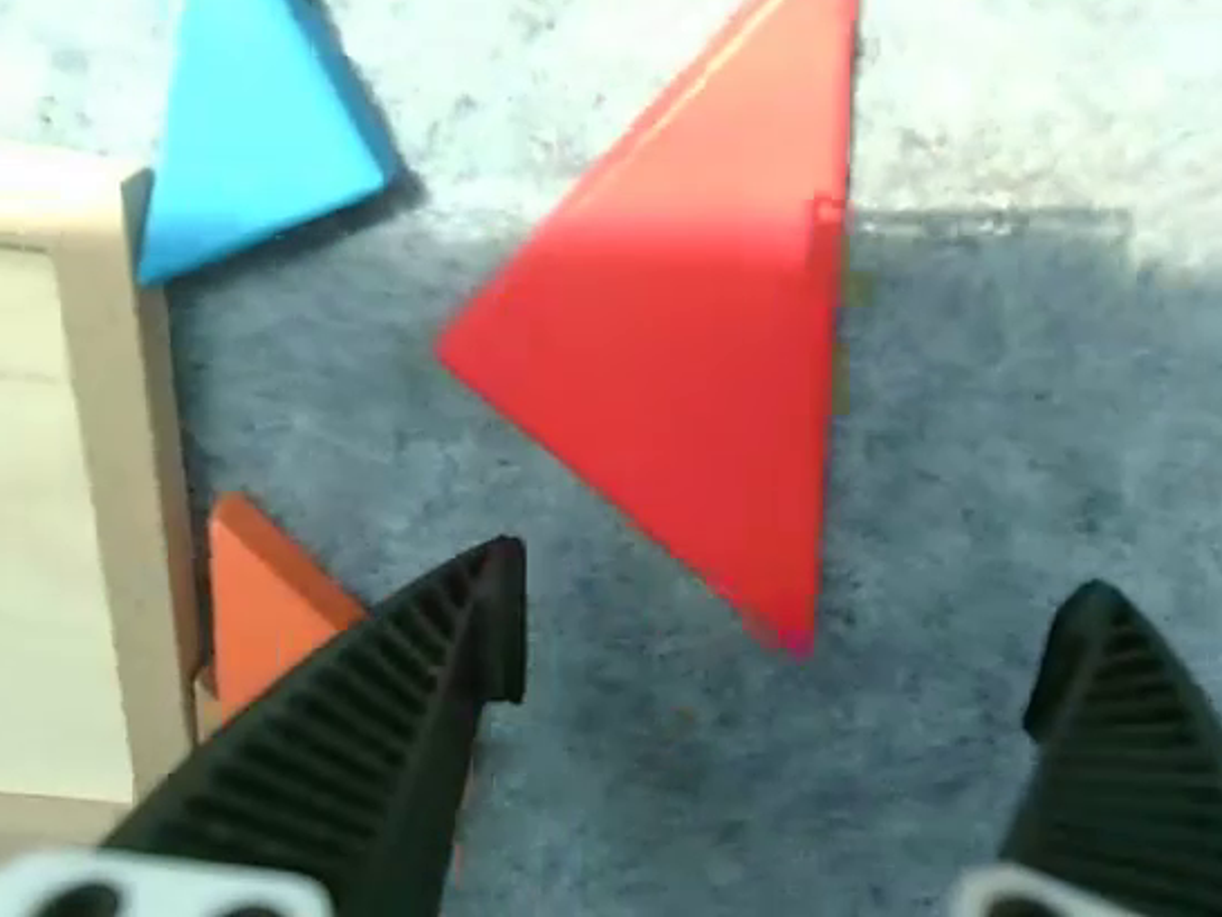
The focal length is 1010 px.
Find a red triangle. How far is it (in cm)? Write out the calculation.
Position in the image: (655, 335)
Edges: (519, 254), (839, 279)
Size in pixels = √((839 − 519)² + (279 − 254)²) = 321 px
Actual size ≈ 3.8 cm
Depth = focal length × actual size ÷ size in pixels = 1010 × 3.8 ÷ 321 = 12.0 cm
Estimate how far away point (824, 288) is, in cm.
11.9
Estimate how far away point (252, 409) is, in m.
0.139
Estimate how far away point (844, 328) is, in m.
0.131
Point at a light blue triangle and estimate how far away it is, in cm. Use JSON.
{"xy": [276, 142], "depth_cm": 11.3}
